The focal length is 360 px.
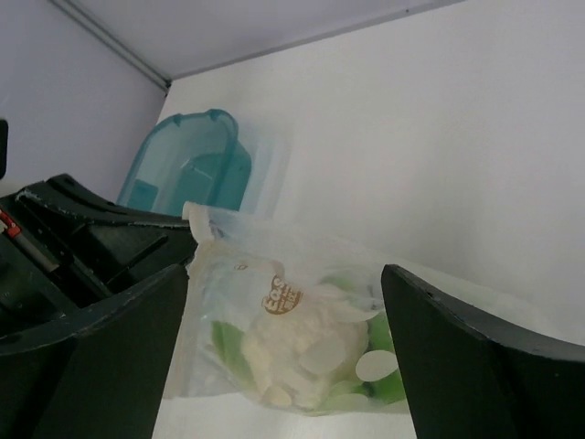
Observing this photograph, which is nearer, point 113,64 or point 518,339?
point 518,339

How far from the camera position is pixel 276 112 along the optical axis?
0.624 meters

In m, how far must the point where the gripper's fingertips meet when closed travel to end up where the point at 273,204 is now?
0.403

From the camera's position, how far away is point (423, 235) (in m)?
0.406

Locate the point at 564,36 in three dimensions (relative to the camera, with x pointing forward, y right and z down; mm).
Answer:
(401, 307, -211)

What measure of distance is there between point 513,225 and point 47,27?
2.908 feet

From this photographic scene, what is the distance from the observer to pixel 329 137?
0.536 meters

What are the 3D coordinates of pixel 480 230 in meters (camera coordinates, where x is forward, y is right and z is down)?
(0.375, 0.198, 0.008)

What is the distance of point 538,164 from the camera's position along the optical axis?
36.8 centimetres

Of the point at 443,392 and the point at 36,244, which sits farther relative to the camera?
the point at 36,244

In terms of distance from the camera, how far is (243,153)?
0.580 metres

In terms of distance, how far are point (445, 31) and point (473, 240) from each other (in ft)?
1.008

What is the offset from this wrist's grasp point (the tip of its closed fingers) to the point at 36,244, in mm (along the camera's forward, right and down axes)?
(63, -150, -7)

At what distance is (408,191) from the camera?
43.6 centimetres

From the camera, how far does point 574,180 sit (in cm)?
34.5

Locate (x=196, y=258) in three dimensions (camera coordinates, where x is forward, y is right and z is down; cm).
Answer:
(22.6, -6.0, 2.3)

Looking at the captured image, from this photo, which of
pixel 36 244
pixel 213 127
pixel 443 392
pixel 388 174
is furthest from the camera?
pixel 213 127

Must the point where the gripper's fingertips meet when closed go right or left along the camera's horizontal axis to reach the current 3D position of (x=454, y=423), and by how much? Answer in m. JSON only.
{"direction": "right", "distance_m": 0.043}

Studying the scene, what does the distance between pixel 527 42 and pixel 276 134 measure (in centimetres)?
36.3

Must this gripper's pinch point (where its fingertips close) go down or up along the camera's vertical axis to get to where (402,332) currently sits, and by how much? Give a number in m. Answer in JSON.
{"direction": "down", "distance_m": 0.019}

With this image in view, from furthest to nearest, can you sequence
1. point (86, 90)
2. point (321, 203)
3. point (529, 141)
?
point (86, 90)
point (321, 203)
point (529, 141)

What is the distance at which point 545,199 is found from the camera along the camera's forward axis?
0.352 meters

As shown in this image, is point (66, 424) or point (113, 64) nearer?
point (66, 424)

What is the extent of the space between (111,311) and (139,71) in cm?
93.2

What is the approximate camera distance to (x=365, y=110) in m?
0.519

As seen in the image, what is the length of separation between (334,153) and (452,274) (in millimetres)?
239

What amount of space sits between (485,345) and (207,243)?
18.3 cm
